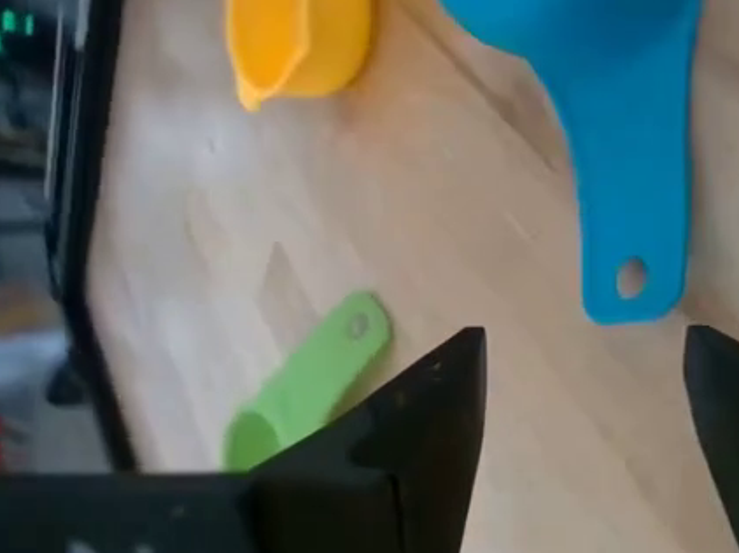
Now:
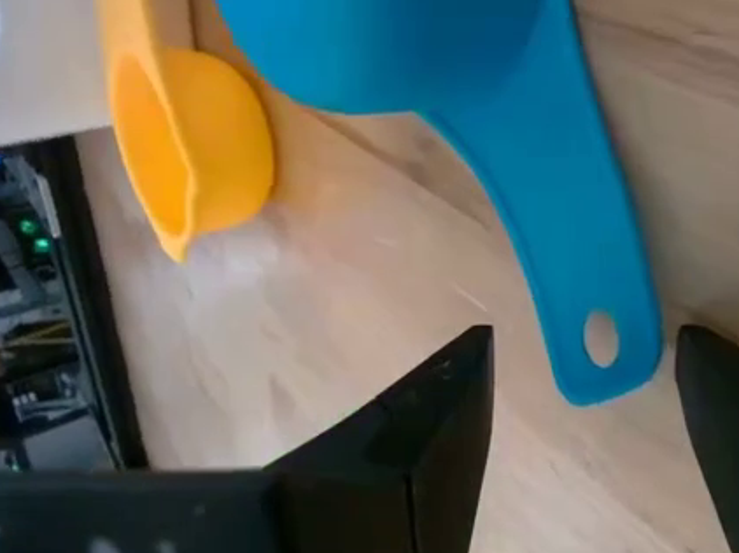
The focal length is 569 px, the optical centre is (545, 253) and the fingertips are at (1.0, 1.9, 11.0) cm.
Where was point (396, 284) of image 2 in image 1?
[448, 196]
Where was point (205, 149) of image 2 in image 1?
[321, 28]
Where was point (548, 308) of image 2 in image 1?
[592, 245]
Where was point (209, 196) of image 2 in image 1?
[307, 66]
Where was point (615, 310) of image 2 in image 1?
[650, 259]
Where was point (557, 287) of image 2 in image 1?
[604, 232]
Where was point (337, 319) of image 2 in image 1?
[372, 211]
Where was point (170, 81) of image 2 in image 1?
out of view
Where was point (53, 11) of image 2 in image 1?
out of view
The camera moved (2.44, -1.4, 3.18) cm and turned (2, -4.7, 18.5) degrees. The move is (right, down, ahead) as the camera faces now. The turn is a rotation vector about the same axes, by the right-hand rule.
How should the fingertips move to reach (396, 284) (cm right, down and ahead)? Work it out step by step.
Match in image 1: (448, 196)
Lens distortion: small
Corrected for the turn = (448, 196) rotated by (-2, 4.7, -18.5) degrees = (485, 242)
Shift in x = 485 − 396 = 89 px
Pixels from centre = 485 − 545 = -60 px
Depth = (focal length × move right − pixels from centre × move ahead) / shift = (569 × 2.44 − (-60) × 3.18) / 89 = (1388.36 − (-190.8)) / 89 = 1579.16 / 89 = 17.7 cm
Right of the camera = (x − centre x) × depth / focal length = (396 − 545) × 17.7 / 569 = -4.6 cm
Down from the camera = (y − centre y) × depth / focal length = (284 − 253) × 17.7 / 569 = 1.0 cm
From the fingertips = (right, down, depth) − fingertips = (-4.6, 1.0, 17.7) − (1.0, 1.9, 11.0) = (-5.6, -0.9, 6.7) cm
Between the fingers? no
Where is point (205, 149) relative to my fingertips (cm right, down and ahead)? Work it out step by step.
Match in image 1: (321, 28)
Lens distortion: small
Corrected for the turn = (321, 28) rotated by (-2, 4.7, -18.5) degrees = (321, 129)
Shift in x = 321 − 205 = 116 px
Pixels from centre = 321 − 545 = -224 px
Depth = (focal length × move right − pixels from centre × move ahead) / shift = (569 × 2.44 − (-224) × 3.18) / 116 = (1388.36 − (-712.32)) / 116 = 2100.68 / 116 = 18.1 cm
Right of the camera = (x − centre x) × depth / focal length = (205 − 545) × 18.1 / 569 = -10.8 cm
Down from the camera = (y − centre y) × depth / focal length = (149 − 253) × 18.1 / 569 = -3.3 cm
From the fingertips = (right, down, depth) − fingertips = (-10.8, -3.3, 18.1) − (1.0, 1.9, 11.0) = (-11.8, -5.2, 7.1) cm
Between the fingers? no
